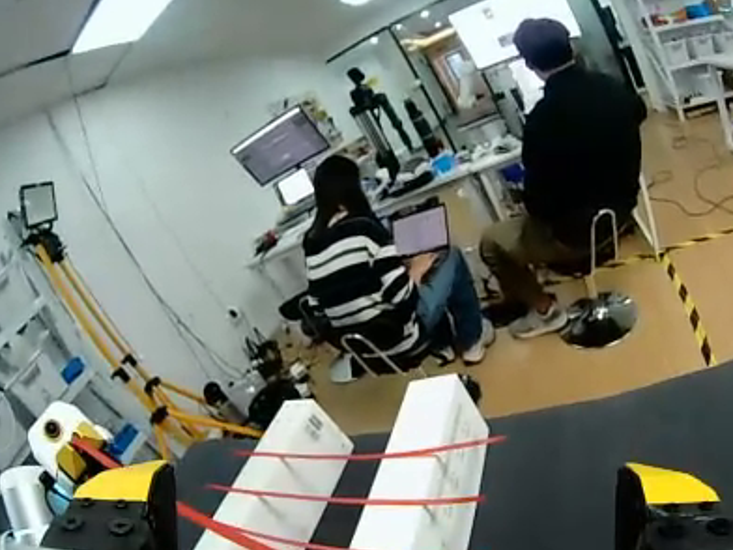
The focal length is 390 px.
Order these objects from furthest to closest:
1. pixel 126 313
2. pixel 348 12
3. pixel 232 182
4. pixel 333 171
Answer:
pixel 348 12, pixel 232 182, pixel 126 313, pixel 333 171

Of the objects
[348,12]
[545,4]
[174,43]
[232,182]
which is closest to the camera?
[545,4]

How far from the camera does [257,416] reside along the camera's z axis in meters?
1.811

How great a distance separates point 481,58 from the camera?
179.5 centimetres

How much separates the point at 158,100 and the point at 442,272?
301.8cm

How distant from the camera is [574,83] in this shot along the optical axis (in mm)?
1020

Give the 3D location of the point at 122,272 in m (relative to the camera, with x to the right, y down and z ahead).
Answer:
(-1.685, -0.046, 2.345)

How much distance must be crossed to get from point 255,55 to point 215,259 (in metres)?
2.811

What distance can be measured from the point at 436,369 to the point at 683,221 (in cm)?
164.0

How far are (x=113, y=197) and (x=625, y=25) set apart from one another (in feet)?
17.094

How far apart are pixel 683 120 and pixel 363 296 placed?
3.881 metres

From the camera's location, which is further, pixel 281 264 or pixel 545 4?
pixel 281 264

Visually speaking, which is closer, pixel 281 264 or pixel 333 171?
pixel 333 171

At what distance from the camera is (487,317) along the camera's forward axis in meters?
1.976

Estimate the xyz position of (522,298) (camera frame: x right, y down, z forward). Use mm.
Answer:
(675, 96, 1614)

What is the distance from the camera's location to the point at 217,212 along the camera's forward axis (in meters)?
3.236

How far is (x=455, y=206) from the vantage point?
347.4 cm

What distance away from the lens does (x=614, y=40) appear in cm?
383.9

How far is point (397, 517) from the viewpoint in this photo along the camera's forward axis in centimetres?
29.1

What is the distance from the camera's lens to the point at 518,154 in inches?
62.29

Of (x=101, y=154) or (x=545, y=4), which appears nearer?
(x=545, y=4)

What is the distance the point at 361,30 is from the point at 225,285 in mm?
4450

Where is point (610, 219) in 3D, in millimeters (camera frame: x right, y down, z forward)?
(802, -197, 1120)
